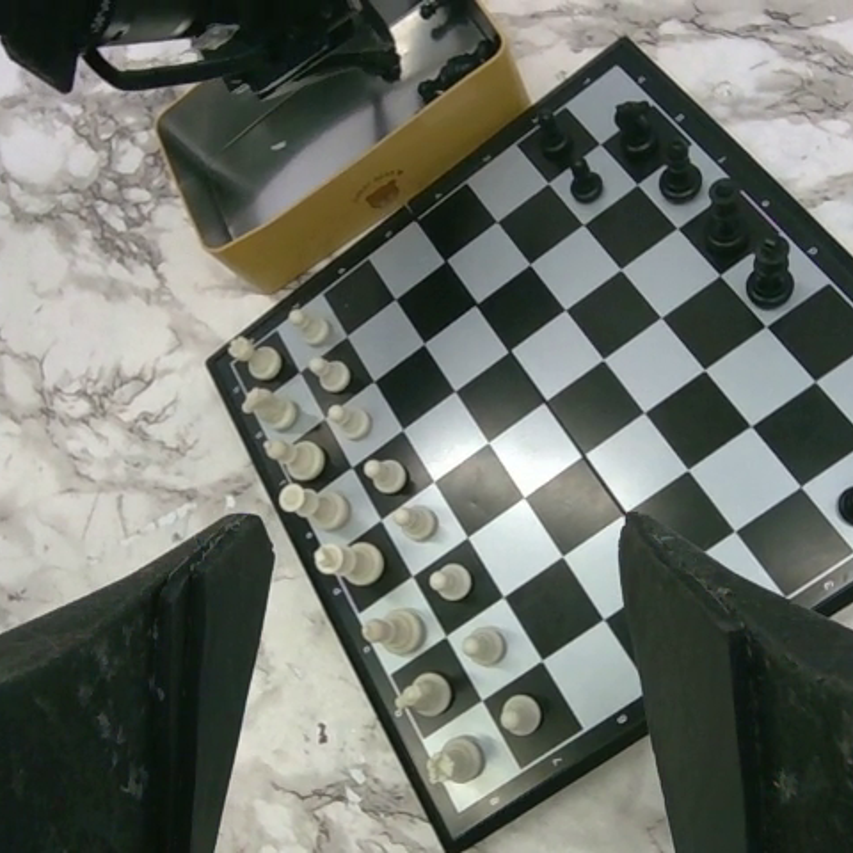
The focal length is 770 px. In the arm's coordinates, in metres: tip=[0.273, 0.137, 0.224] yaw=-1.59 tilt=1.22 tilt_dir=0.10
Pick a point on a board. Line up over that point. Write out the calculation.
Board: pixel (581, 386)
Going straight down, the gripper lands at: (615, 620)
Offset right in the image: about -0.004 m
Offset up in the image: about 0.103 m
Image right, in the arm's axes = (cos(yaw), sin(yaw)) = (cos(-1.59), sin(-1.59)) = (-0.019, -1.000)
Image up, in the arm's axes = (-sin(yaw), cos(yaw)) = (1.000, -0.019)
Move = offset right * image right + offset up * image up = -0.004 * (-0.019, -1.000) + 0.103 * (1.000, -0.019) = (0.103, 0.002) m
Target = tip + move = (0.273, 0.137) + (0.103, 0.002) = (0.376, 0.139) m
Distance to move = sqrt(0.103^2 + 0.002^2) = 0.103 m
Lined up before moving (within 0.02 m)? 0.103 >= 0.02, so no
